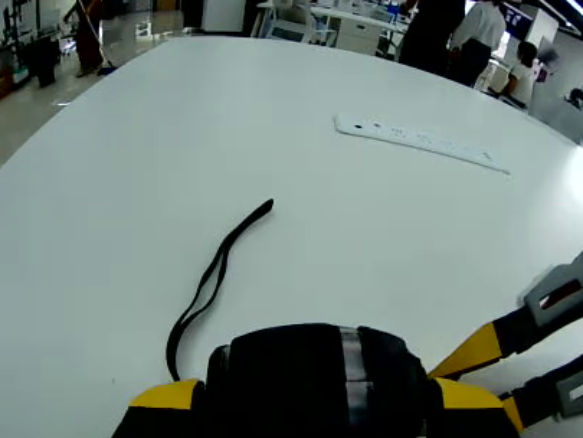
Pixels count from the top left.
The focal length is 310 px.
- Is the tape measure at pixel (305, 392) nearer than 5.7 inches to the camera or not? Reply YES or NO.
- YES
- Given 17 inches, is the spot at pixel (313, 216) nearer the camera than that? Reply YES or NO.
- YES
- So how far away from us is the spot at pixel (346, 281) in this picture? No need to be exact. Say it as you would aloud.
- eight inches
